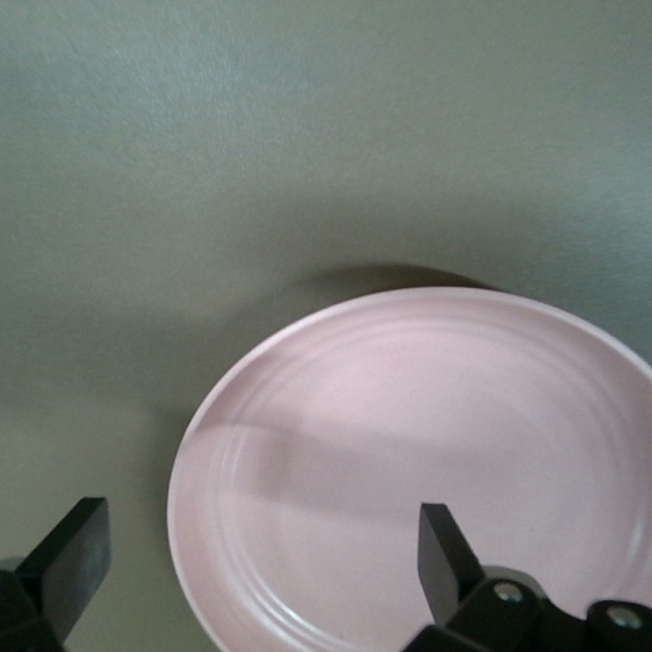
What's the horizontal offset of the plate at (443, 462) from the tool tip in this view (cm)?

right by 6.8 cm

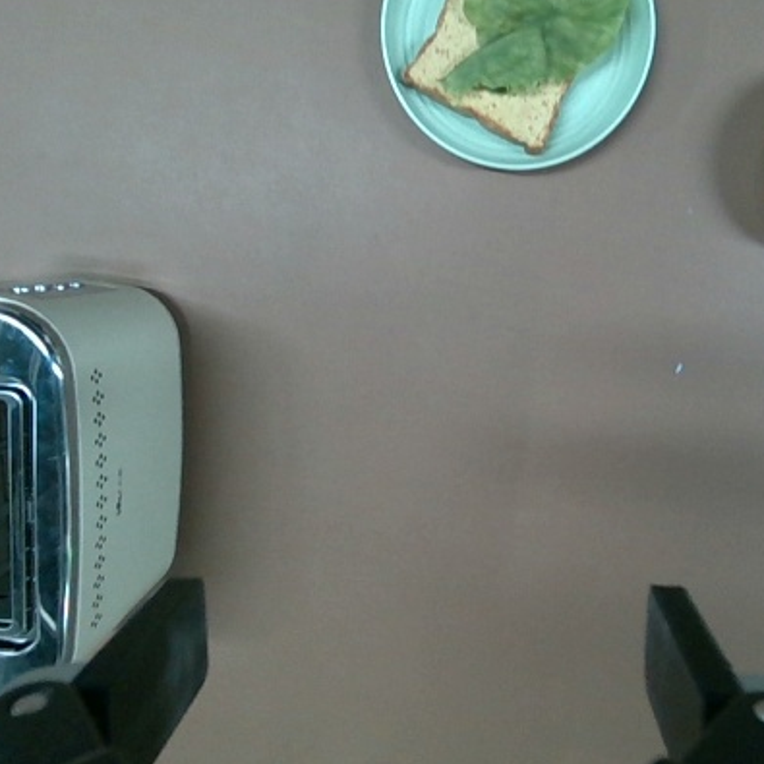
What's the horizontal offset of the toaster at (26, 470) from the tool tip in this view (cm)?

left by 25.2 cm

